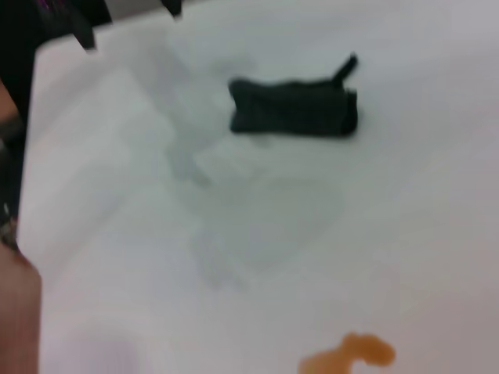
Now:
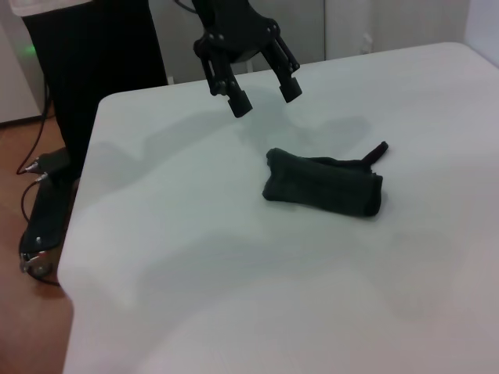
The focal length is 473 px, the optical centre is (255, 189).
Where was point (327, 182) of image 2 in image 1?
[297, 105]
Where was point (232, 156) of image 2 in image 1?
[190, 90]
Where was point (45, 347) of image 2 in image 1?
[36, 314]
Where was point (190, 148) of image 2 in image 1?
[143, 87]
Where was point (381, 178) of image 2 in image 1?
[355, 93]
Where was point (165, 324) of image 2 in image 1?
[144, 280]
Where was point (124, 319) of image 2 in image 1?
[99, 282]
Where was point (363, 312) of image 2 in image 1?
[352, 237]
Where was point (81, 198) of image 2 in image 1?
[31, 159]
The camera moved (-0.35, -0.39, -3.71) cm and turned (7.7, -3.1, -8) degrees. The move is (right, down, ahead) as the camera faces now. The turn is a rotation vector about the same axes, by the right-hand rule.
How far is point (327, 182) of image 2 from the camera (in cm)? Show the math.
In image 1: (297, 105)
Lens distortion: small
With the camera's turn undone = (297, 105) rotated by (-7.7, 3.1, 8) degrees = (329, 177)
Shift in y = 177 − 182 = -5 px, too small to triangulate
Depth ≈ 48.3 cm
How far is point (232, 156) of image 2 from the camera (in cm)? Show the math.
In image 1: (190, 90)
Lens distortion: small
With the camera's turn undone = (190, 90) rotated by (-7.7, 3.1, 8) degrees = (227, 149)
Shift in y = 149 − 156 = -7 px, too small to triangulate
Depth ≈ 57.4 cm
